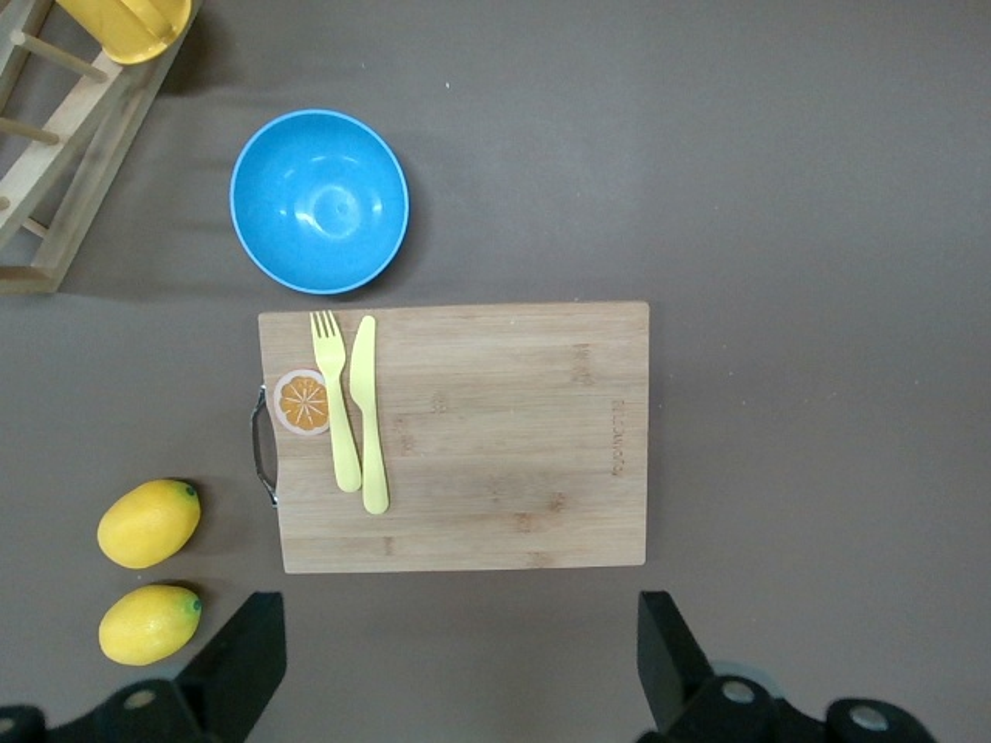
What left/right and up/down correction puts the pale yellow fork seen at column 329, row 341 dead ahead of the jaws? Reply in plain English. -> Lining the jaws up with the pale yellow fork requires a translation of 13 centimeters left and 6 centimeters up.
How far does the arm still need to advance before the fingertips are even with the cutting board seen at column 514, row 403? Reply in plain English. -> The cutting board lies ahead of the gripper tips, along the gripper axis, by 35 centimeters.
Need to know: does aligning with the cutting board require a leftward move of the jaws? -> no
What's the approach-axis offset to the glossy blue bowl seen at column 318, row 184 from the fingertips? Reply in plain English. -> Projected onto the approach axis, the distance from the fingertips to the glossy blue bowl comes to 34 centimeters.
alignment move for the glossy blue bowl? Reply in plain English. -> The sideways and vertical offset from the gripper's axis to the glossy blue bowl is 14 centimeters left and 19 centimeters up.
